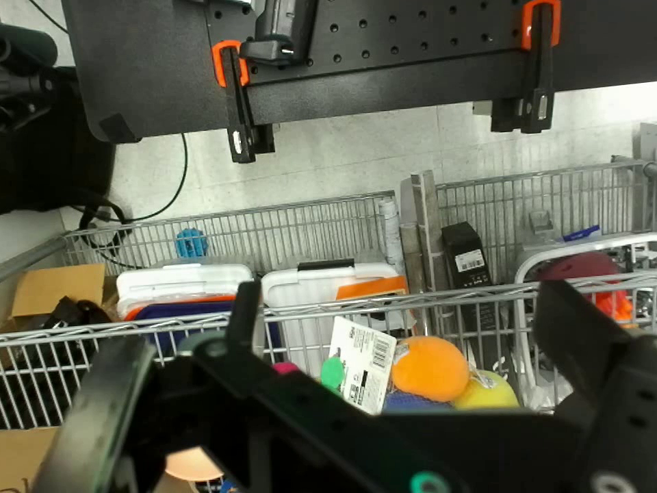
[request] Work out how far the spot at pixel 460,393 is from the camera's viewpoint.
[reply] 21.4 in
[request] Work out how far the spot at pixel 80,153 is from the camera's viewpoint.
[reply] 44.2 in
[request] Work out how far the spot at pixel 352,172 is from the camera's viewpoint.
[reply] 49.9 in
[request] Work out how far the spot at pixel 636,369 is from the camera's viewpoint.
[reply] 4.0 in
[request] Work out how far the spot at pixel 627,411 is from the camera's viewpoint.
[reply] 3.5 in
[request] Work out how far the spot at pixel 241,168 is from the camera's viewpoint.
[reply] 50.2 in
